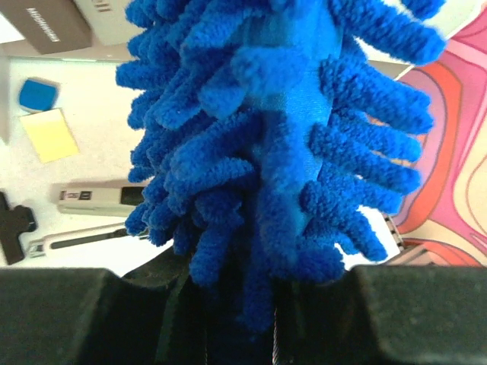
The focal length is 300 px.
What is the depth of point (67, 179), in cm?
44.2
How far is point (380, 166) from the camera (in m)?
0.070
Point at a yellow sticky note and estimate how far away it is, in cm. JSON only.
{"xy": [46, 128], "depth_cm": 44.8}
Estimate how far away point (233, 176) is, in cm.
7.2
